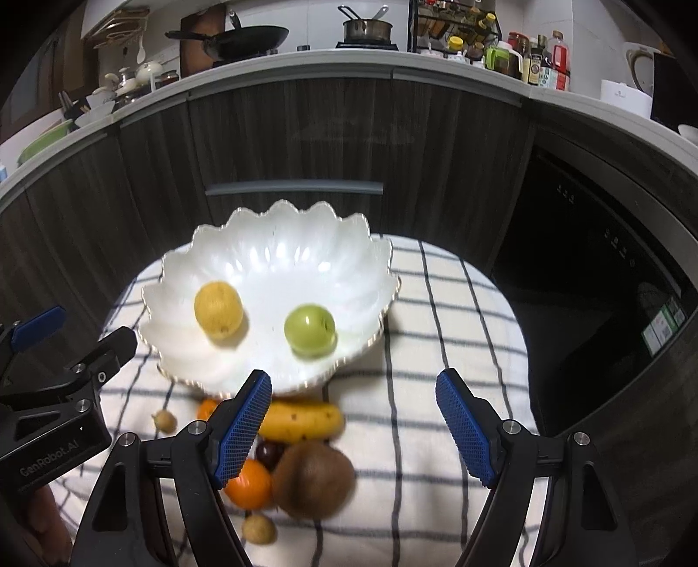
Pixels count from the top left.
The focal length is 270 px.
Side to side, the width of the green fruit at (309, 327) is about 4.8 cm.
From the viewpoint of this photo, the green fruit at (309, 327) is 24.0 cm away.
When the brown kiwi at (313, 479) and the lemon at (219, 313) are compared by camera distance, the farther is the lemon.
